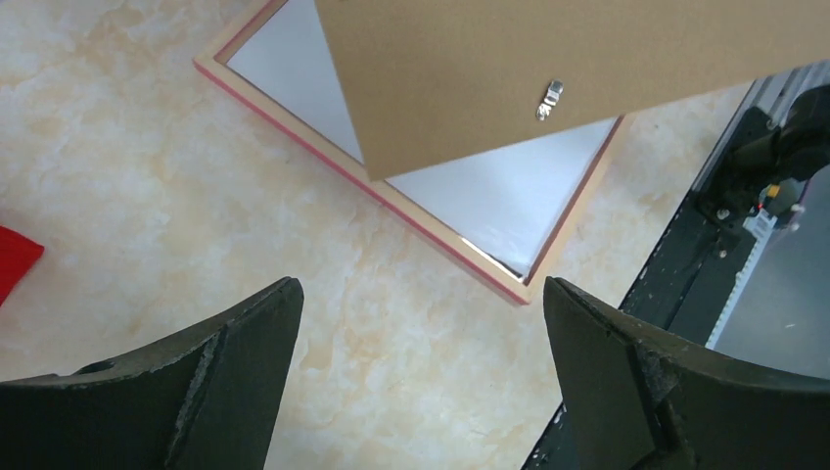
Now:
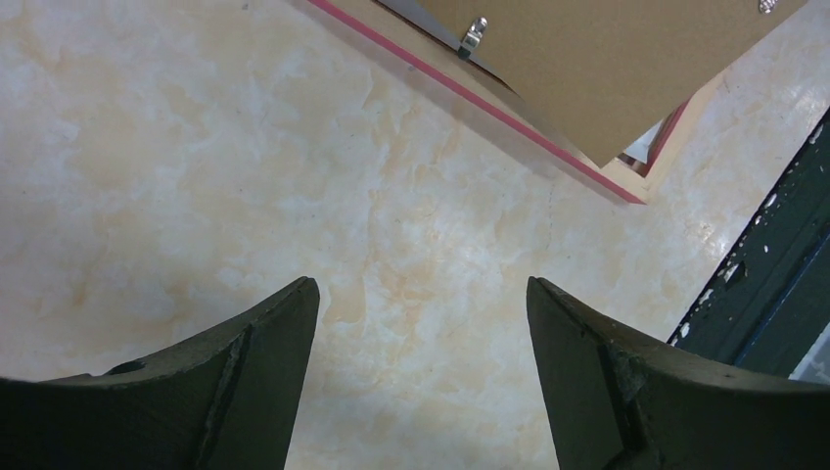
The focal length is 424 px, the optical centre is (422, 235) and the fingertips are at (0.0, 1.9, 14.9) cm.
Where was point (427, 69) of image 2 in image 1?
[391, 206]
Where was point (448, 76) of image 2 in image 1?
[404, 212]
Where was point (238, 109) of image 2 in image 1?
[271, 217]
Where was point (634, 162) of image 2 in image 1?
[521, 276]
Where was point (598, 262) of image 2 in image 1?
[500, 345]
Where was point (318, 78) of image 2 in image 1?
[323, 205]
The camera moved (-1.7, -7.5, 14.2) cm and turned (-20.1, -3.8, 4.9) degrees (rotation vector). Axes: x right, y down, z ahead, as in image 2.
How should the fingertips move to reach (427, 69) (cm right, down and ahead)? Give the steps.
Same point in image 1: (391, 206)
Lens distortion: small, but there's too little parallax to triangulate reliably
Depth: about 27.3 cm
Right of the camera = (x - centre x) * depth / focal length = (427 - 422) * 27.3 / 424 = 0.3 cm
Down from the camera = (y - centre y) * depth / focal length = (69 - 235) * 27.3 / 424 = -10.7 cm
From the fingertips = (right, down, depth) - fingertips = (0.3, -10.7, 27.3) - (0.0, 1.9, 14.9) = (0.3, -12.6, 12.4) cm
Would closing now pinch that exact spot? no
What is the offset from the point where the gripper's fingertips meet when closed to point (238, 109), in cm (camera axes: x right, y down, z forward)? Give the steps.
Same point in image 1: (271, 217)
Lens distortion: small
Corrected for the turn = (271, 217) rotated by (20.1, 3.8, -4.9) degrees = (285, 75)
Parallax in x = 285 - 238 = 47 px
Pixels from centre = 285 - 422 = -137 px
Depth = (focal length * move right - pixels from centre * move ahead) / parallax = (424 * (-1.7) - (-137) * 14.2) / 47 = (-720.8 - (-1945.4)) / 47 = 1224.6 / 47 = 26.1 cm
Right of the camera: about -11.5 cm
Down from the camera: about -7.9 cm
From the fingertips = (right, down, depth) - fingertips = (-11.5, -7.9, 26.1) - (0.0, 1.9, 14.9) = (-11.5, -9.8, 11.2) cm
Would closing now pinch that exact spot? no
